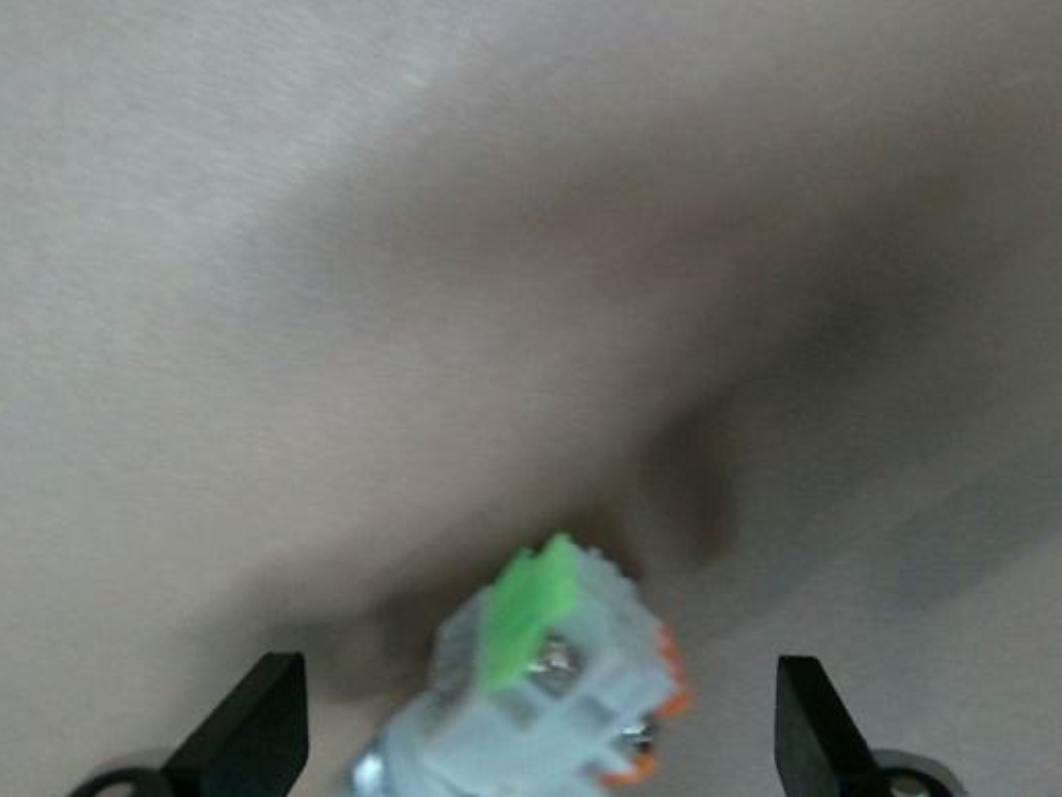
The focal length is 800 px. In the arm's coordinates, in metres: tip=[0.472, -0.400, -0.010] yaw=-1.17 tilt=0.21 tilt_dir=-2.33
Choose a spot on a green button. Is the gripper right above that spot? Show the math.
Green button: pixel (524, 711)
Where the gripper would land: (543, 673)
Error right in the picture ≈ -0.003 m
Error up in the picture ≈ 0.020 m, ignoring height (the point only appears below the landing spot because of the viewpoint)
Picture right, in the arm's axes = (cos(yaw), sin(yaw)) = (cos(-1.17), sin(-1.17)) = (0.390, -0.921)
Picture up, in the arm's axes = (-sin(yaw), cos(yaw)) = (0.921, 0.390)
Move = error right · picture right + error up · picture up = -0.003 · (0.390, -0.921) + 0.020 · (0.921, 0.390) = (0.017, 0.011) m
Goal = tip + move = (0.472, -0.400) + (0.017, 0.011) = (0.489, -0.389) m
Distance to move = √(0.017² + 0.011²) = 0.02025 m
Lined up (within 0.02 m)? 0.02025 ≥ 0.02, so no
